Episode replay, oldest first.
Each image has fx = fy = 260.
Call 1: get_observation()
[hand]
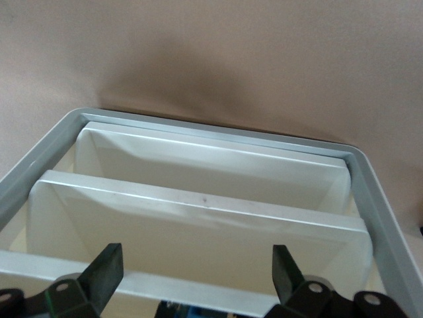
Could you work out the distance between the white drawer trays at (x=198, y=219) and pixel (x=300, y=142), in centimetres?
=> 12.0 cm
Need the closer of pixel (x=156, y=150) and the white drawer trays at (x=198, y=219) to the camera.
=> the white drawer trays at (x=198, y=219)
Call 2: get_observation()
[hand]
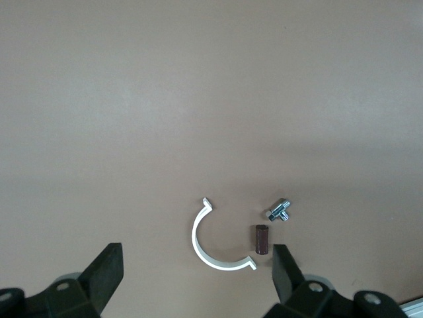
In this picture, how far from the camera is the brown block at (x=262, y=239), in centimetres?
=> 57.4 cm
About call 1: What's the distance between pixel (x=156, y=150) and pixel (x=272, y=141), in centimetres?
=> 11.3 cm
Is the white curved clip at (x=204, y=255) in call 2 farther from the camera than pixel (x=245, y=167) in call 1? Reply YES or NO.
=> YES
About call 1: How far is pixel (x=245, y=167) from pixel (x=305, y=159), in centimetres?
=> 5.7 cm
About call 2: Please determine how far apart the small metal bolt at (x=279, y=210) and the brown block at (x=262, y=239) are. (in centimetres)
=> 7.4 cm
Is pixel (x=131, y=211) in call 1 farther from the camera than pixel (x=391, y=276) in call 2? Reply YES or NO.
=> NO
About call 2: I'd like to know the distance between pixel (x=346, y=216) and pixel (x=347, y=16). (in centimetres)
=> 43.2 cm
